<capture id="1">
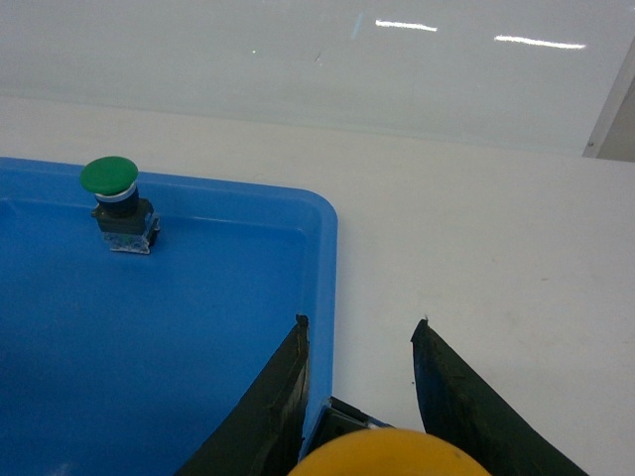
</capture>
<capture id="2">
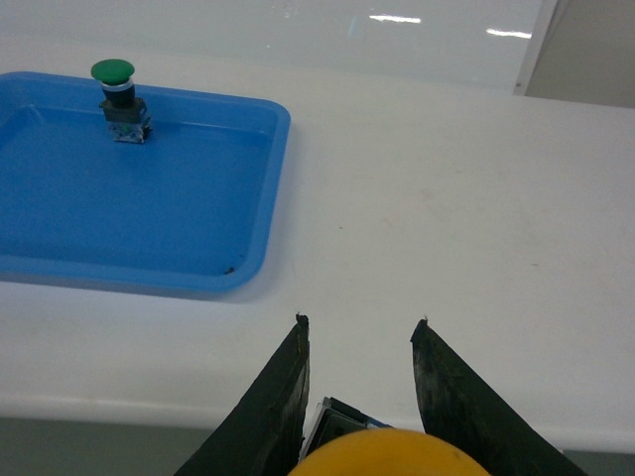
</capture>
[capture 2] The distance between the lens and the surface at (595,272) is 0.37 m.
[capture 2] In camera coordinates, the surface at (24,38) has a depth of 0.55 m.
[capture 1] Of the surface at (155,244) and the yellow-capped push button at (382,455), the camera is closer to the yellow-capped push button at (382,455).
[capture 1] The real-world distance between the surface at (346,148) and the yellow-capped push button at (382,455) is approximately 0.43 m.
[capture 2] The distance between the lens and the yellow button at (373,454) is 0.06 m.
